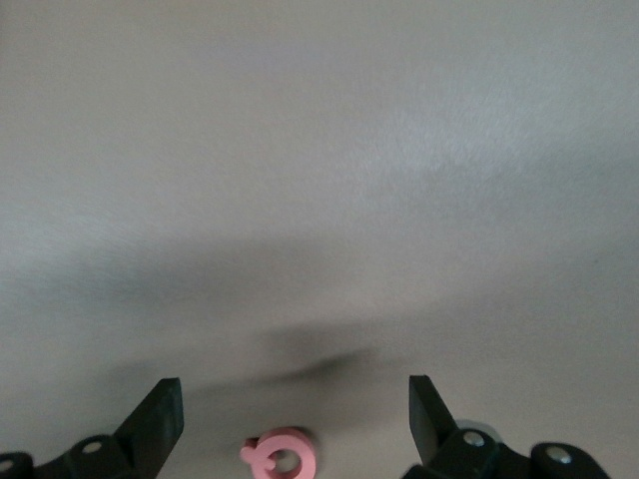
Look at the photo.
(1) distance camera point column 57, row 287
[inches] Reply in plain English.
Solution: It's about 7.7 in away.
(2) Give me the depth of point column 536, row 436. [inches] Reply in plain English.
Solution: The depth is 8.0 in.
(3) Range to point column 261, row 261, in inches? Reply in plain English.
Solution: Point column 261, row 261 sits about 7.7 in away.
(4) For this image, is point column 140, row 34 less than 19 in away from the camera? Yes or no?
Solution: yes
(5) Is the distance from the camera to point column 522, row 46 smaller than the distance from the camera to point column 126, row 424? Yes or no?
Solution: no
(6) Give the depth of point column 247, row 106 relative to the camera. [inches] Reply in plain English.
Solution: Its depth is about 7.6 in.
